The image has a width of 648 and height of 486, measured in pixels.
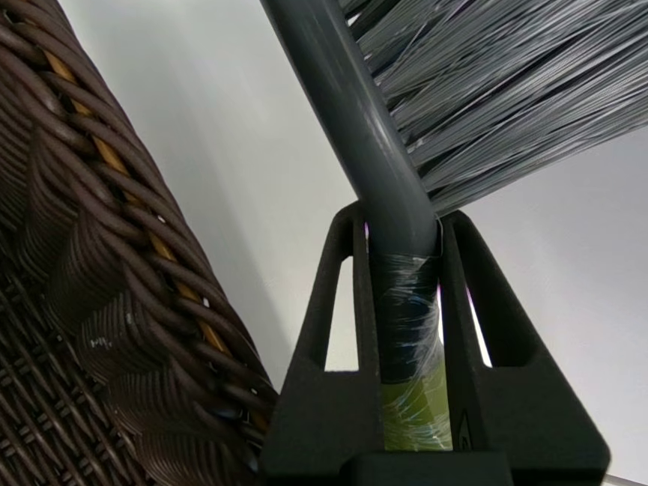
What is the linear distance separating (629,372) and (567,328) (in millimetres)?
34

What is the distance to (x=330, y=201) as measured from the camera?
0.817ft

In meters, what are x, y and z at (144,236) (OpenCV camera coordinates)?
(-0.035, -0.001, 0.098)

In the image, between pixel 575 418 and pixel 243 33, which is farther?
pixel 243 33

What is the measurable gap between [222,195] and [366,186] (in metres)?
0.135

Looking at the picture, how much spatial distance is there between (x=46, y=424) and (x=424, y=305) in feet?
0.444

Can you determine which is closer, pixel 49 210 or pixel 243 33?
pixel 49 210

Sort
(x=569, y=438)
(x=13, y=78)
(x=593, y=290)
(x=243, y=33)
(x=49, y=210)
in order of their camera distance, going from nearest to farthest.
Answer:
1. (x=569, y=438)
2. (x=13, y=78)
3. (x=49, y=210)
4. (x=593, y=290)
5. (x=243, y=33)

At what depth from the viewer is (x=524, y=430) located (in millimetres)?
65

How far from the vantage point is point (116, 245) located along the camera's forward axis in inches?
3.81

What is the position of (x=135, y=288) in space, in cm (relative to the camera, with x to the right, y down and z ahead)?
(-3.6, 0.9, 9.7)

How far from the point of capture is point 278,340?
225 millimetres

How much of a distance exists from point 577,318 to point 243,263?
0.165 meters

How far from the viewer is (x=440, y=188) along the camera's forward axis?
0.361 feet

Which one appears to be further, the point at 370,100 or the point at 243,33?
the point at 243,33

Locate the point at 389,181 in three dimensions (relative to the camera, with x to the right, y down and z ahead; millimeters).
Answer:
(14, -13, 103)

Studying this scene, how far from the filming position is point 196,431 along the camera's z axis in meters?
0.111

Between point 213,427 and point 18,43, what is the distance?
0.084 meters

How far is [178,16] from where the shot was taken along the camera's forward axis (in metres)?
0.236

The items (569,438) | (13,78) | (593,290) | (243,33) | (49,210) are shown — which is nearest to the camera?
(569,438)

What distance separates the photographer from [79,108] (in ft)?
0.329

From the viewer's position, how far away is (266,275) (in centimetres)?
22.8
